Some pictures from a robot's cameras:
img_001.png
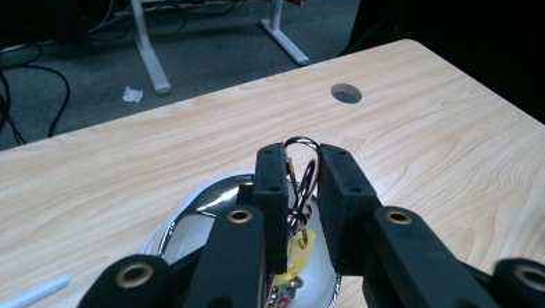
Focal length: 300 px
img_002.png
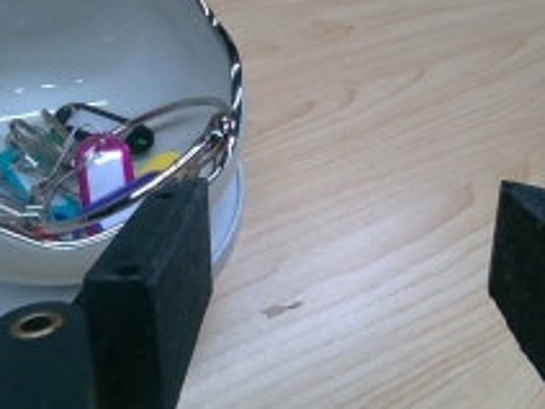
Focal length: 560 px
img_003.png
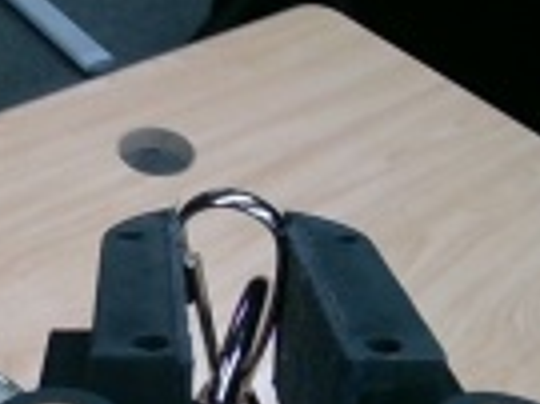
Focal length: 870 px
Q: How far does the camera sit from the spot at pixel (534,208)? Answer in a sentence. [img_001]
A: Relative to the camera, the spot at pixel (534,208) sits at a depth of 36 cm.
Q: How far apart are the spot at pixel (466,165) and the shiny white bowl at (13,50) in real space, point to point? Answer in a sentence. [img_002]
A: distance from the spot at pixel (466,165) to the shiny white bowl at (13,50) is roughly 25 cm
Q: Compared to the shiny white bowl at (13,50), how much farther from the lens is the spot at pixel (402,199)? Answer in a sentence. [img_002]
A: The range offset of the spot at pixel (402,199) beyond the shiny white bowl at (13,50) is 6 cm.
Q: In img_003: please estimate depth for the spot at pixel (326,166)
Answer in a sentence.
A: The distance from the camera to the spot at pixel (326,166) is 57 cm.
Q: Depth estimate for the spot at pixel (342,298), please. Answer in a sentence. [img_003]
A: From where the picture was taken, the spot at pixel (342,298) is about 9 cm away.
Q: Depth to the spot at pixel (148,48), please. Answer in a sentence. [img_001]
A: From the lens, the spot at pixel (148,48) is about 142 cm away.
